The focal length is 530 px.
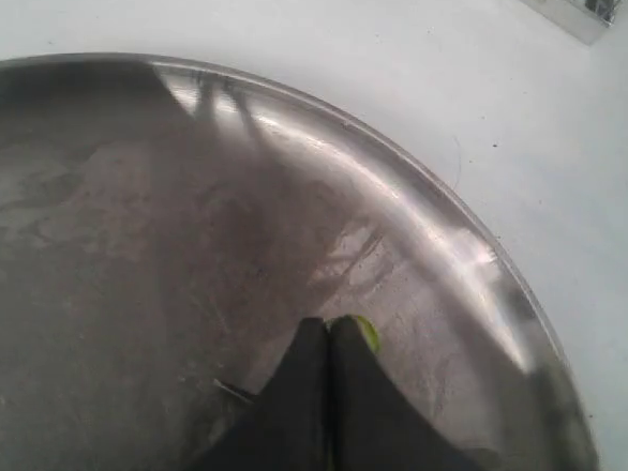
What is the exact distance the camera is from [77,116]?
0.560 feet

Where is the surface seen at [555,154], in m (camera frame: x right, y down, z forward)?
(0.114, -0.038, 0.248)

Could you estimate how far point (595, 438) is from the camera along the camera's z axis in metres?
0.183

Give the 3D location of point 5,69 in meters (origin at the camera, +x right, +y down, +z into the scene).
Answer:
(-0.093, -0.050, 0.160)

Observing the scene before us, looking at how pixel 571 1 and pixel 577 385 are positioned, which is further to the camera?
pixel 571 1

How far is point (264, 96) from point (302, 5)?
7.2 centimetres

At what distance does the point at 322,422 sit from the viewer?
0.259 ft

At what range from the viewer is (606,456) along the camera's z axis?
182 millimetres

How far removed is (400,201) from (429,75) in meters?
0.080

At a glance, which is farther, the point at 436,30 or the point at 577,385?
the point at 436,30

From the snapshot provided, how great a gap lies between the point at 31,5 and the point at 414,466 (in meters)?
0.210

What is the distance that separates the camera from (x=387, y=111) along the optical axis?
0.225m

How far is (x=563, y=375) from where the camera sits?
0.615ft

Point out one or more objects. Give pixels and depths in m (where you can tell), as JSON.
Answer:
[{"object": "holder", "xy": [581, 4], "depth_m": 0.284}, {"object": "chilli", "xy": [368, 332]}]

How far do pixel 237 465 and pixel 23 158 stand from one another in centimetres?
13.5

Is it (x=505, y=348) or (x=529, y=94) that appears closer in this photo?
(x=505, y=348)

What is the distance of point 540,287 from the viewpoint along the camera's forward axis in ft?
0.676

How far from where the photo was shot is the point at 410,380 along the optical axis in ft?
0.565
